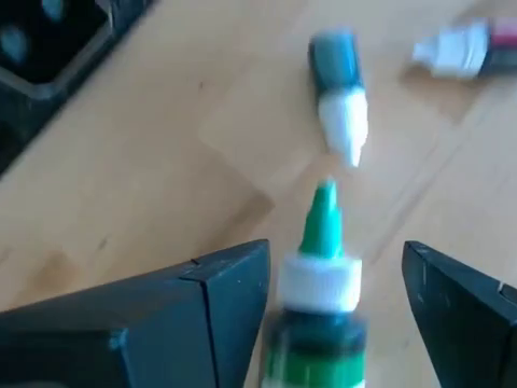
To center the bottle at x=322, y=291 on the gripper's axis, what sideways and vertical motion is required? Give it in centimetres. Count right and up as positive.
Answer:
(-0.6, -1.1)
Tell me the along-axis distance from the gripper's tips to the red vial at x=506, y=49. Give it in centimetres.
Answer:
4.0
Across and up/down, how far is the red vial at x=506, y=49 from where the TCP is pointing? Give it in centimetres. Positive means right and up.
Answer:
(6.1, 6.1)
Guess how far the bottle at x=322, y=291 is from the lens. Give it in centimetres.
Answer:
10.9
